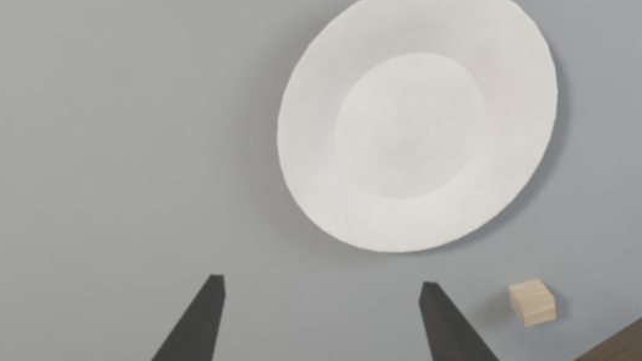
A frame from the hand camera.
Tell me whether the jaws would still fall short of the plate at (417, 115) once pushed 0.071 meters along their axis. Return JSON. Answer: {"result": true}
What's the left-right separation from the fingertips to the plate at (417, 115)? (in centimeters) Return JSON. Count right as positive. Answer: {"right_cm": 7.2}
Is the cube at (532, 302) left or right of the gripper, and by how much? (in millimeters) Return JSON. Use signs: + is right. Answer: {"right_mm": 197}
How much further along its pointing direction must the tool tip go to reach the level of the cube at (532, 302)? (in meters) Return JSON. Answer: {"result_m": 0.145}
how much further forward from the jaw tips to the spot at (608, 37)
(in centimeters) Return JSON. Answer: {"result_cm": 17.2}
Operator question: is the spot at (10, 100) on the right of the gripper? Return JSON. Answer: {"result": false}
